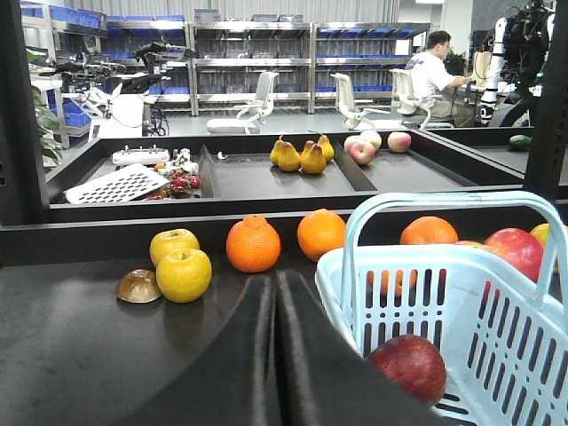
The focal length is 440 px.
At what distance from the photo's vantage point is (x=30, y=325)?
59.2 centimetres

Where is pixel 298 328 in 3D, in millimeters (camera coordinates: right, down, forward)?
(5, 26, 86)

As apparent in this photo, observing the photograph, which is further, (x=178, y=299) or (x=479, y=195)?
(x=178, y=299)

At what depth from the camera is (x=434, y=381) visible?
0.42m

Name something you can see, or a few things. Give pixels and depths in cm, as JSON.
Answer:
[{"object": "basket", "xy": [354, 293], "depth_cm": 35.6}]

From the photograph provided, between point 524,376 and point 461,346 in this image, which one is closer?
point 524,376

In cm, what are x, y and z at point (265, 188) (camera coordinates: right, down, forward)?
(-2.4, -2.1, 118.5)

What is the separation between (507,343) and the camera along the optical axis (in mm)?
432

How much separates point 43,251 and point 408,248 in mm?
613

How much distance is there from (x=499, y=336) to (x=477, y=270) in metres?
0.07

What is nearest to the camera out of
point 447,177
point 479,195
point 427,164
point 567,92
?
point 479,195

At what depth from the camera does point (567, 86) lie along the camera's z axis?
2.707 feet

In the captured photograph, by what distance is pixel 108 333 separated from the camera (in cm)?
57.6

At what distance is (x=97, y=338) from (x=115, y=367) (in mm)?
70

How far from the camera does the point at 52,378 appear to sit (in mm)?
494

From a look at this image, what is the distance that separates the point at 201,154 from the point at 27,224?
0.72 m

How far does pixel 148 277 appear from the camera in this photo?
66.8 centimetres

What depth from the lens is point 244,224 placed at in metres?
0.73
